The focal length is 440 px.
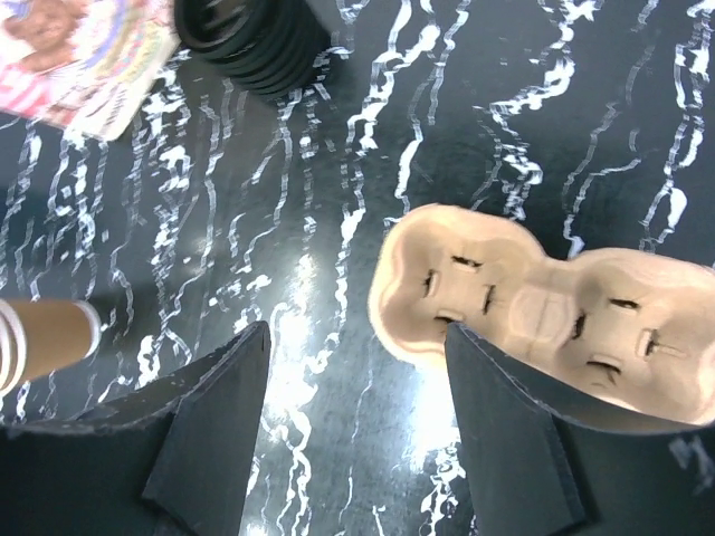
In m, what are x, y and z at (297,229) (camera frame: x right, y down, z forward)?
(-0.057, -0.039, 0.390)

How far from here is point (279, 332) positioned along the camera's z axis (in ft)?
1.31

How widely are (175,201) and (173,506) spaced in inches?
15.64

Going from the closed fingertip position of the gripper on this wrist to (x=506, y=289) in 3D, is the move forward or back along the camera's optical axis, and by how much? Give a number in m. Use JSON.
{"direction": "forward", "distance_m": 0.145}

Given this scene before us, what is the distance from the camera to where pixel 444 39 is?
349 millimetres

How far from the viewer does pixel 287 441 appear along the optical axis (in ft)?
1.32

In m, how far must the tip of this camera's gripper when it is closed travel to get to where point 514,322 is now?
0.15

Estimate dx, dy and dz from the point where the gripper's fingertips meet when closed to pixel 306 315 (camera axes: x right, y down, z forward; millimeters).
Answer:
(-48, 19, 243)

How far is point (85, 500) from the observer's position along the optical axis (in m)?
0.06

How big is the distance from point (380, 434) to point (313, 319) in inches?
4.54

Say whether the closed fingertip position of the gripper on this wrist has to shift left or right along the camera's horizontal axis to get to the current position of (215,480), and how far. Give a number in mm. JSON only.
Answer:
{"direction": "left", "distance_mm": 29}

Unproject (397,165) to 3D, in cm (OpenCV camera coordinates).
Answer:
(2.9, -8.9, 36.4)

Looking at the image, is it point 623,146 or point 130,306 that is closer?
point 623,146

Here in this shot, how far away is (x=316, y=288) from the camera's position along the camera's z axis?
0.39 m

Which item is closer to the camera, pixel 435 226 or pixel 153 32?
pixel 435 226

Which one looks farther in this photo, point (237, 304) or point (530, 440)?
point (237, 304)

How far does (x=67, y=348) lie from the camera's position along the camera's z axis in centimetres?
41.7

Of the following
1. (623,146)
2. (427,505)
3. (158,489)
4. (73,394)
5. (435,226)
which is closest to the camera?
(158,489)

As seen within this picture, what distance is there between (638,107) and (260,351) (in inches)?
12.84

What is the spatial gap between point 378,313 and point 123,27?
318 millimetres

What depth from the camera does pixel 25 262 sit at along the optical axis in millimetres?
482

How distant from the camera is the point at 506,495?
3.48 inches

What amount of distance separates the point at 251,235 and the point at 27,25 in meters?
0.22

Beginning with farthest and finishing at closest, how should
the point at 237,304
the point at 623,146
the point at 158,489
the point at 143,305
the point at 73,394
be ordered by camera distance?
the point at 73,394
the point at 143,305
the point at 237,304
the point at 623,146
the point at 158,489

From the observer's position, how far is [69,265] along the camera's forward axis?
46.4cm

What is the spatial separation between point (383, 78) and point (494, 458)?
0.34 m

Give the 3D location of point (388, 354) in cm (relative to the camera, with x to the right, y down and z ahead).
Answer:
(2.2, 6.9, 37.2)
